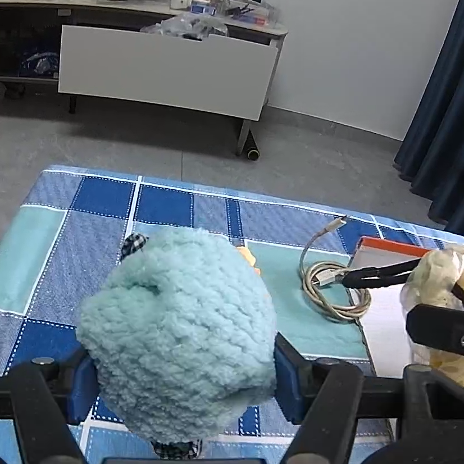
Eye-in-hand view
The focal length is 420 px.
Which of the image's two halves, right or left, should you print if you want the part of the blue checked cloth located at (61, 246) in the print? Left
Which side of centre, left or right, is the only one the part of the blue checked cloth located at (61, 246) is absent from? Right
